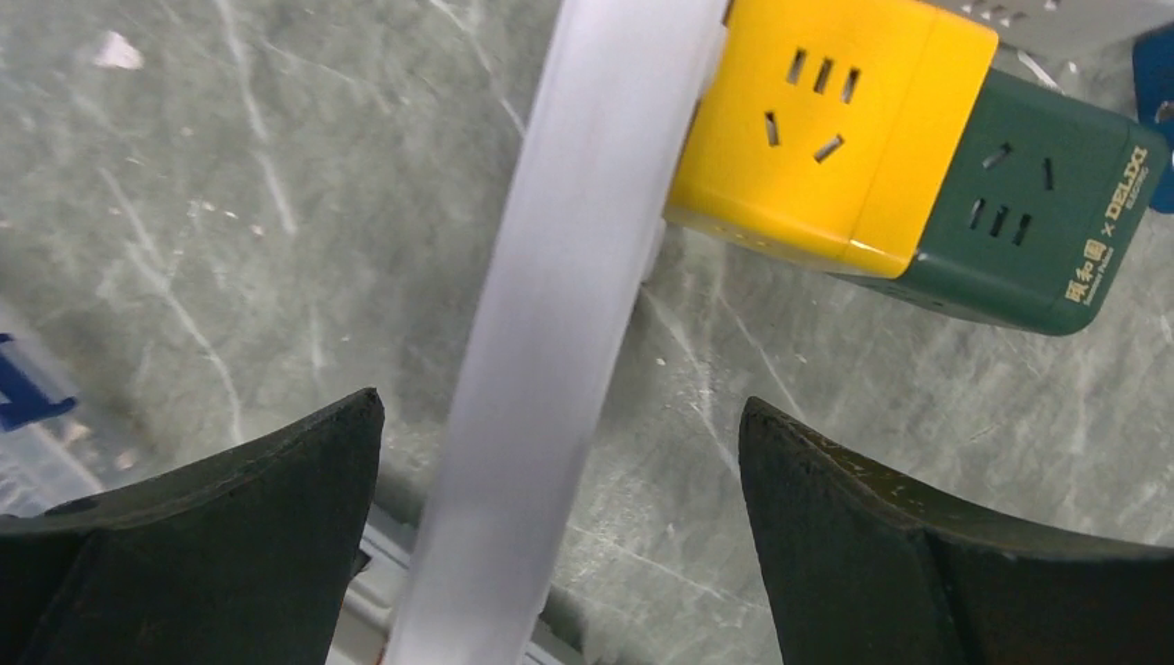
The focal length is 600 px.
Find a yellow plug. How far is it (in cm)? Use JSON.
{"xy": [838, 103], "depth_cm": 13.1}
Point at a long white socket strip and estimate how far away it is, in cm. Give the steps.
Location: (633, 47)
Edges: (478, 309), (618, 351)
Apparent size = √((618 - 478)² + (351 - 309)²) = 146 px
True size ≈ 3.0 cm
Depth = focal length × true size / apparent size = 600 × 3.0 / 146 = 12.3 cm
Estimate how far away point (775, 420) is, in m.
0.123
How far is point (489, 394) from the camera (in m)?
0.121
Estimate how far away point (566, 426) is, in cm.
12.3
